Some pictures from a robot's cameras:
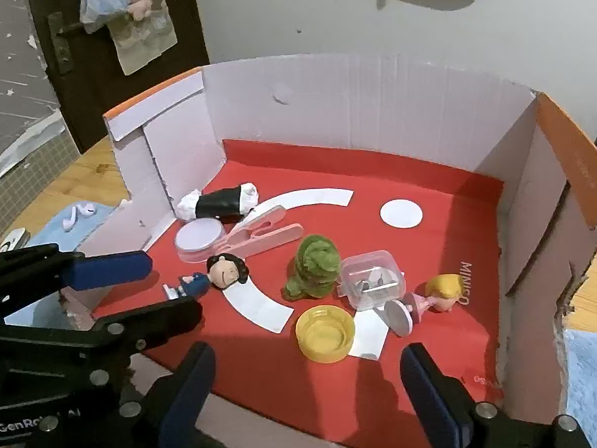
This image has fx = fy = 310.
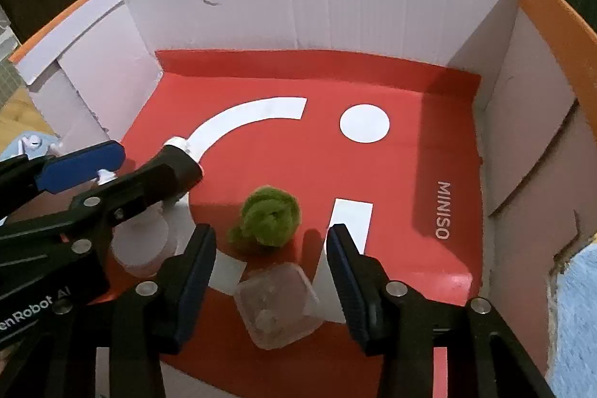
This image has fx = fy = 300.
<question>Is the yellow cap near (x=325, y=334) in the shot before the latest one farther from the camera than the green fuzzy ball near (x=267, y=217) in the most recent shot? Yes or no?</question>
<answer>yes</answer>
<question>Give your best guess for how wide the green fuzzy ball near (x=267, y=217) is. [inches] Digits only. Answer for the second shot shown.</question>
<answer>1.1</answer>
